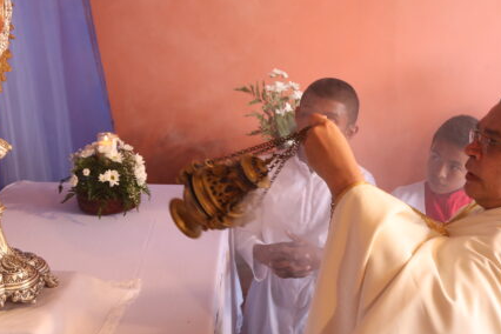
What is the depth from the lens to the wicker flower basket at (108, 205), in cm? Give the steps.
Opposite edges: (76, 202), (133, 209)
Physical size across the view ≈ 27.1 cm
Size in pixels = √((133 - 76)² + (209 - 202)²) = 57 px
Focal length ≈ 670 px
Depth = focal length × physical size / size in pixels = 670 × 27.1 / 57 = 318.5 cm
